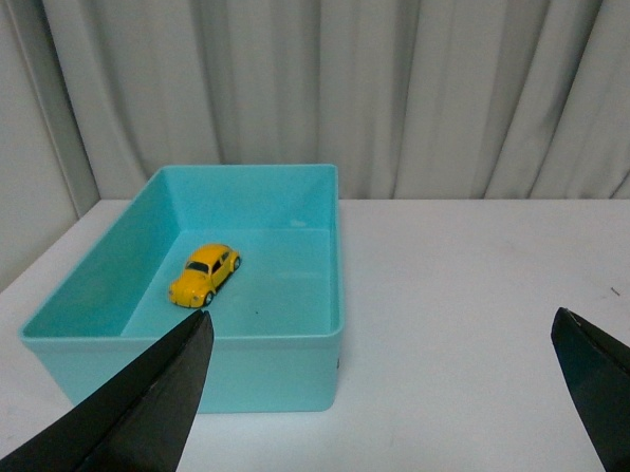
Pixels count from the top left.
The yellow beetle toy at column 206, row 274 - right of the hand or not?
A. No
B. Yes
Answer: A.
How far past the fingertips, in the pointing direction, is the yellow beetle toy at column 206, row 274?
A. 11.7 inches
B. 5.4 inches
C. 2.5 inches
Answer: A.
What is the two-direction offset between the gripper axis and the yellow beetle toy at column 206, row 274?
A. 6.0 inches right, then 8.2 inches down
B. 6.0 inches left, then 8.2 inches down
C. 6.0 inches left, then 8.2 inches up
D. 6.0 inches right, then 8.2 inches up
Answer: B.
